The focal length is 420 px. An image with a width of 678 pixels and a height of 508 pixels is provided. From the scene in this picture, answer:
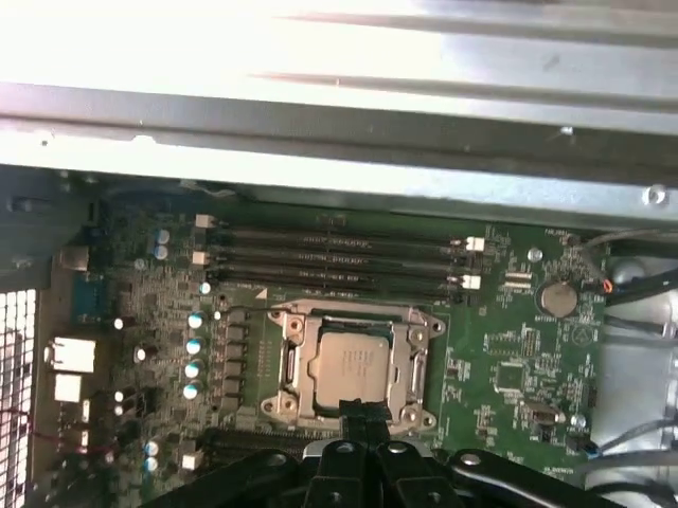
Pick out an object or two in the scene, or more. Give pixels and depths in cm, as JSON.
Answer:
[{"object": "cpu", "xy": [349, 365], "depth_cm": 24.2}]

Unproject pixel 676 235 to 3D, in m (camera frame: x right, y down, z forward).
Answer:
(0.206, -0.015, 0.253)

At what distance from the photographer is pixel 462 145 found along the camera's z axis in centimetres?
9.3

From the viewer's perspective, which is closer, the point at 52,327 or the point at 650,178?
the point at 650,178

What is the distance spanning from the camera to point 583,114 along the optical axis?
26.5 centimetres

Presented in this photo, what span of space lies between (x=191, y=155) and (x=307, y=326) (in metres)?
0.159

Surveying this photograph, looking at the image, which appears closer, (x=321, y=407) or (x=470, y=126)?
(x=470, y=126)

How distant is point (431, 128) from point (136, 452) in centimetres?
26.3

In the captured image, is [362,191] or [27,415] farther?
[27,415]

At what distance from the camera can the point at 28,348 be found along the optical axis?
0.697ft

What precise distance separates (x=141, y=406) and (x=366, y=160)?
22.2cm

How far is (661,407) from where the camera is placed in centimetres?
26.1

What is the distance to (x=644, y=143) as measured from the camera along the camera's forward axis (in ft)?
0.304

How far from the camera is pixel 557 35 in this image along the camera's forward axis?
0.263 metres

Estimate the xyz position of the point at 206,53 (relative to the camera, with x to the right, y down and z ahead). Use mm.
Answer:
(-86, -134, 270)

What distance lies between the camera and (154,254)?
0.822 ft

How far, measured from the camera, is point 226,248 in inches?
9.73

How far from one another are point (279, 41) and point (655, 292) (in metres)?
0.282
